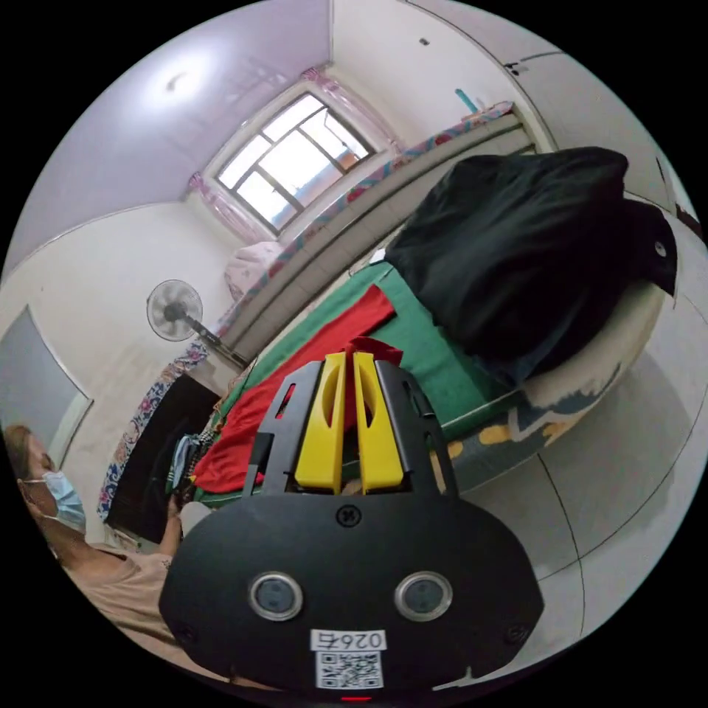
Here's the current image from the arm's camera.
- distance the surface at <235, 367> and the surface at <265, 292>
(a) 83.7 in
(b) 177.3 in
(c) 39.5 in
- c
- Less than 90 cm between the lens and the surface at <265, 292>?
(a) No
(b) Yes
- a
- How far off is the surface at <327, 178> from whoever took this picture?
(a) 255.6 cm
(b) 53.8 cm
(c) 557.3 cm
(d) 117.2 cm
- a
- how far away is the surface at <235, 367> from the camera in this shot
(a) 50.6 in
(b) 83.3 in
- b
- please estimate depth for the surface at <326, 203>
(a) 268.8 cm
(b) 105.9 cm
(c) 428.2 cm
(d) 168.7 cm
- a
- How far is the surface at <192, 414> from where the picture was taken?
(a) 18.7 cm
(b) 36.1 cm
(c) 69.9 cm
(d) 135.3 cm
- d
